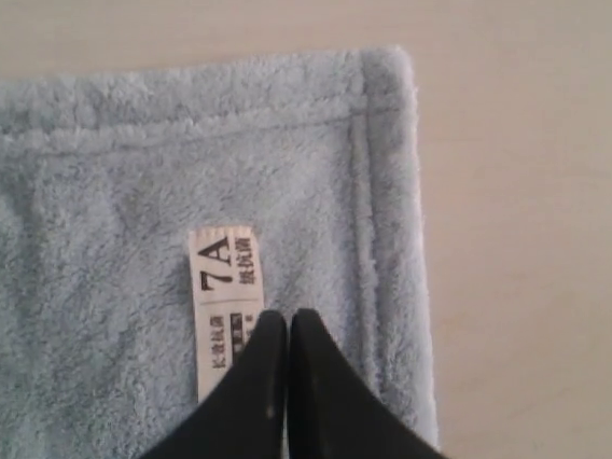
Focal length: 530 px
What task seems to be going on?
Possibly handling or folding a cloth.
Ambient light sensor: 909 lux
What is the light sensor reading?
The ambient light sensor reads 909 lux.
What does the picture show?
A fluffy grey-blue cloth with a printed pale tag lies on a light tan surface, with a dark gripper at the bottom edge.
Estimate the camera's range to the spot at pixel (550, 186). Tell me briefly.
Looks like 0.176 meters.
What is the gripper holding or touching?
It doesn't seem to be holding anything, though it's over the cloth and may be touching it.
